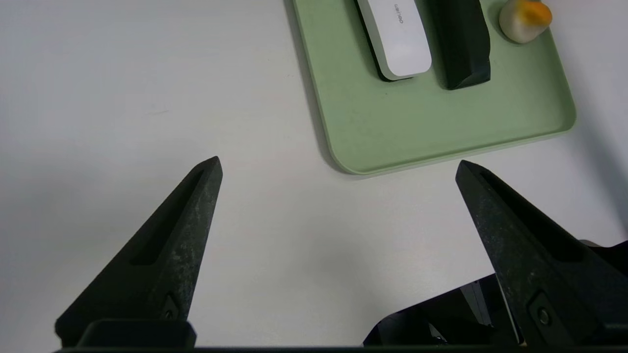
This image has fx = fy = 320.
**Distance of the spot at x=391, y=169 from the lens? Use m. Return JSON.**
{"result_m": 0.333}

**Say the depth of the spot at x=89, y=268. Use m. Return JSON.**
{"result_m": 0.244}

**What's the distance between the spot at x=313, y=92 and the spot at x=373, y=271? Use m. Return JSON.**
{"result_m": 0.194}

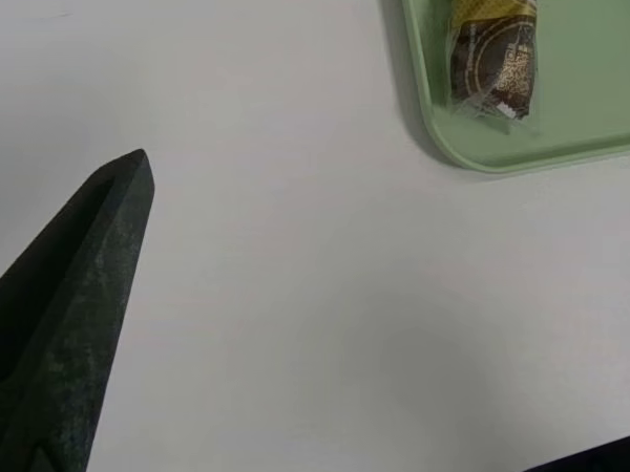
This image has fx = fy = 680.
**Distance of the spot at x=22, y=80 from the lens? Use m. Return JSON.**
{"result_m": 0.269}

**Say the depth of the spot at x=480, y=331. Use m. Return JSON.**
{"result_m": 0.316}

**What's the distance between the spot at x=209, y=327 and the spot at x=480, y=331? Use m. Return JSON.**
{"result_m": 0.125}

